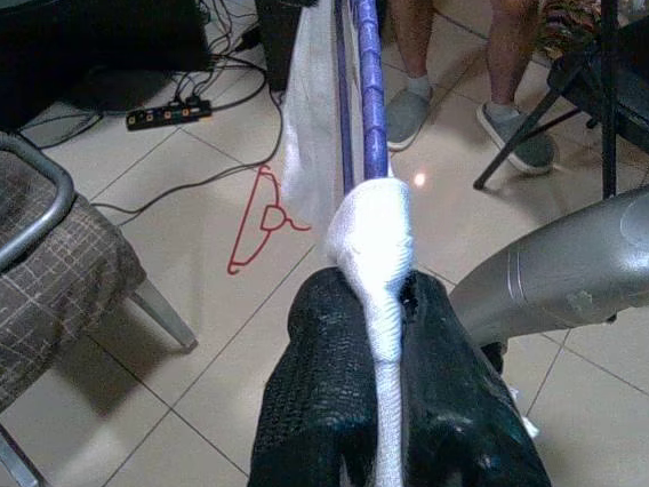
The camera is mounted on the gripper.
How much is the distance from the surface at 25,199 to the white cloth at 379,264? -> 71.0 centimeters
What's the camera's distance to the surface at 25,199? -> 64.0 centimeters
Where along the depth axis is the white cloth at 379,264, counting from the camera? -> 7.1 centimeters
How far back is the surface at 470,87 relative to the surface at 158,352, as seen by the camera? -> 40.6 centimeters
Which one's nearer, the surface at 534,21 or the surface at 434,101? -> The surface at 534,21
